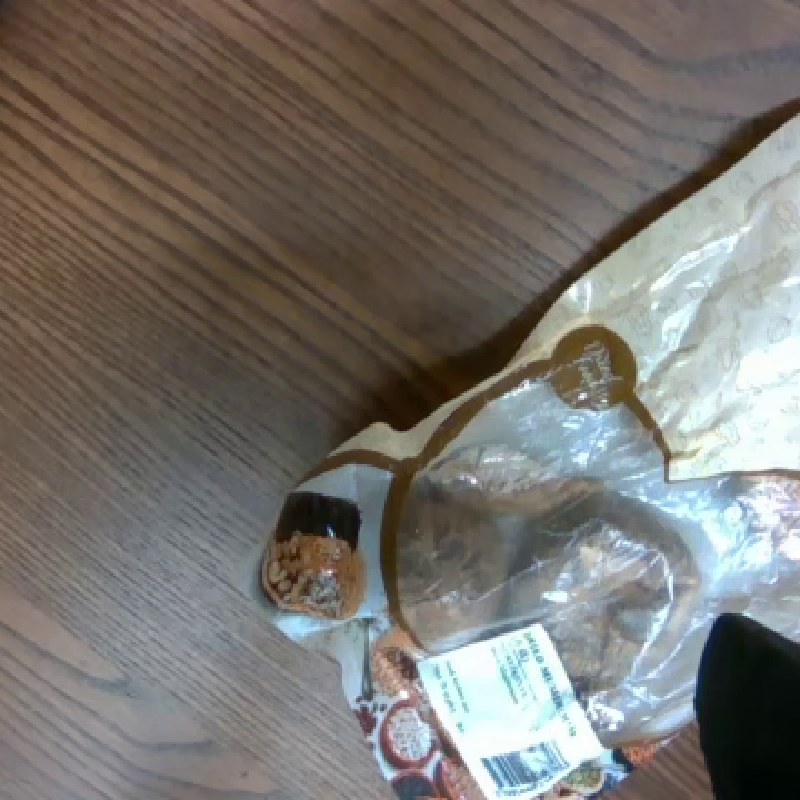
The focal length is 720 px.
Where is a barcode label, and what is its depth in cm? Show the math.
Location: (510, 712)
Edge pixels: (455, 741), (570, 684)
Span in the image = √((570 - 455)² + (741 - 684)²) = 128 px
Actual span ≈ 3.9 cm
Distance = focal length × actual span / span in the image = 720 × 3.9 / 128 = 21.9 cm
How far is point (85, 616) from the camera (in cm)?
26.7
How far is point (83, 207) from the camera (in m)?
0.237
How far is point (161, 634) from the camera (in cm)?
26.2
